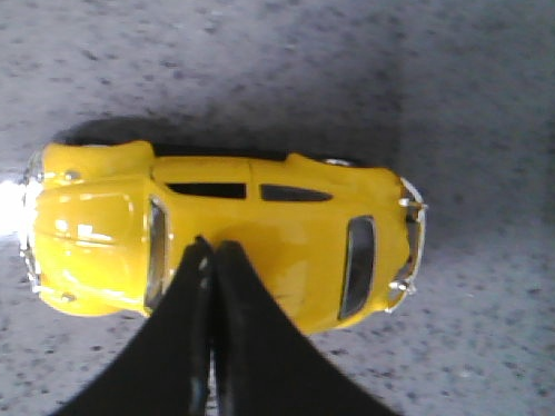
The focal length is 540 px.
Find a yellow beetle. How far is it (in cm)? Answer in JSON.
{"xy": [328, 229], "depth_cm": 13.1}
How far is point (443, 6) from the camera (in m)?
0.160
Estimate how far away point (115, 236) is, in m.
0.130
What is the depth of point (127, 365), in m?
0.073
